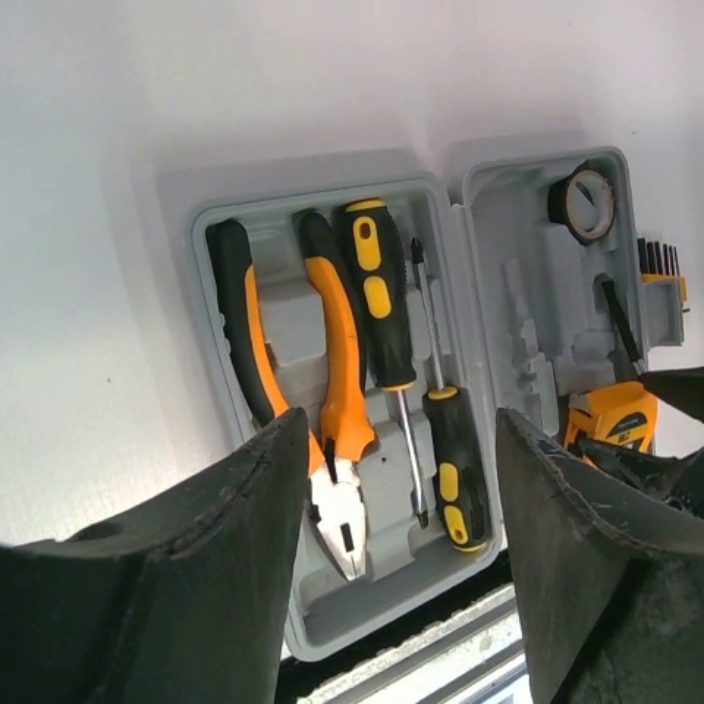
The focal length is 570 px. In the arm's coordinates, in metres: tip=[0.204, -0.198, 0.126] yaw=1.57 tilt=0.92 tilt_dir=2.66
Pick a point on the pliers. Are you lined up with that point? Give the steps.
Pliers: at (333, 352)
Where the gripper would land if lowered vertically: (282, 383)
Error right in the picture: about 0.024 m
Error up in the picture: about 0.011 m
Picture right, in the arm's axes = (cos(yaw), sin(yaw)) = (cos(1.57), sin(1.57)) = (0.001, 1.000)
Picture up, in the arm's axes = (-sin(yaw), cos(yaw)) = (-1.000, 0.001)
Move = error right * picture right + error up * picture up = 0.024 * (0.001, 1.000) + 0.011 * (-1.000, 0.001) = (-0.011, 0.024) m
New position = tip + move = (0.204, -0.198) + (-0.011, 0.024) = (0.193, -0.174) m
Length of the move = sqrt((-0.011)^2 + 0.024^2) = 0.026 m
Lined up (within 0.02 m)? 0.026 >= 0.02, so no
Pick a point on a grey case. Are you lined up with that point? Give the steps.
Grey case: at (514, 316)
Where the gripper would land if lowered vertically: (282, 383)
Error right in the picture: about 0.135 m
Error up in the picture: about 0.024 m
Picture right, in the arm's axes = (cos(yaw), sin(yaw)) = (cos(1.57), sin(1.57)) = (0.001, 1.000)
Picture up, in the arm's axes = (-sin(yaw), cos(yaw)) = (-1.000, 0.001)
Move = error right * picture right + error up * picture up = 0.135 * (0.001, 1.000) + 0.024 * (-1.000, 0.001) = (-0.024, 0.135) m
New position = tip + move = (0.204, -0.198) + (-0.024, 0.135) = (0.180, -0.063) m
Length of the move = sqrt((-0.024)^2 + 0.135^2) = 0.137 m
Lined up (within 0.02 m)? 0.137 >= 0.02, so no
